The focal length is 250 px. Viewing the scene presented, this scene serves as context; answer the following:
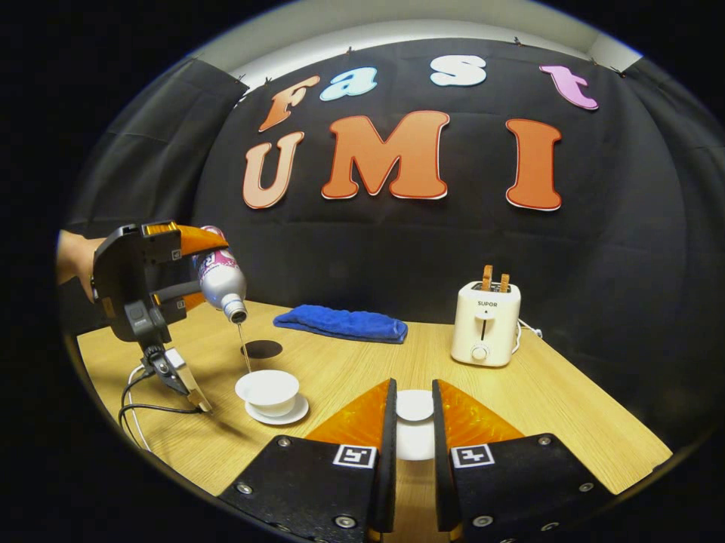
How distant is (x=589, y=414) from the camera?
0.16 meters

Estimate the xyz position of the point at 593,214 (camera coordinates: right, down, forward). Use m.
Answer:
(0.546, -0.170, 0.365)

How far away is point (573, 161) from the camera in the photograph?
36.4cm

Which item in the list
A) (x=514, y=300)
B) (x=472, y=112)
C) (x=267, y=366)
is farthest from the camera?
(x=472, y=112)

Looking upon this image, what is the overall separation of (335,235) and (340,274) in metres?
0.13

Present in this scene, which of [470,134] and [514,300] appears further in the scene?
[470,134]

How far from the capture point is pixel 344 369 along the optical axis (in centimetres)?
42.5

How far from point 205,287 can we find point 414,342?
1.525 feet

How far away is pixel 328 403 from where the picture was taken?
30.8 cm

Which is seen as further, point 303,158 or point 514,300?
point 303,158

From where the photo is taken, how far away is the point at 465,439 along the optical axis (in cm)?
7.1

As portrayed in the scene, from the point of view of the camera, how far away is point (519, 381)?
0.997 feet

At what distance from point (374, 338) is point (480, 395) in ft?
1.02

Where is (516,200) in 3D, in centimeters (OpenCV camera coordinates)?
(35.6, -19.9, 46.8)

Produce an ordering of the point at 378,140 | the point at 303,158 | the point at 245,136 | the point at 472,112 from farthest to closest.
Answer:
the point at 245,136 > the point at 303,158 > the point at 378,140 > the point at 472,112

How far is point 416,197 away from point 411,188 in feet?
0.10

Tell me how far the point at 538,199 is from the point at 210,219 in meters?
1.28

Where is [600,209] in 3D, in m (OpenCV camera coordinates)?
(0.564, -0.187, 0.350)

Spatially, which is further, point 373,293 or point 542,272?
point 373,293

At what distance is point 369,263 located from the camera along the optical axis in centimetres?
68.1

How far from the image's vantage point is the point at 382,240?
0.65 metres

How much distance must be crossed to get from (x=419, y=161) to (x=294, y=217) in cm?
43.6

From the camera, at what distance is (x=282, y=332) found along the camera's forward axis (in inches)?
24.10
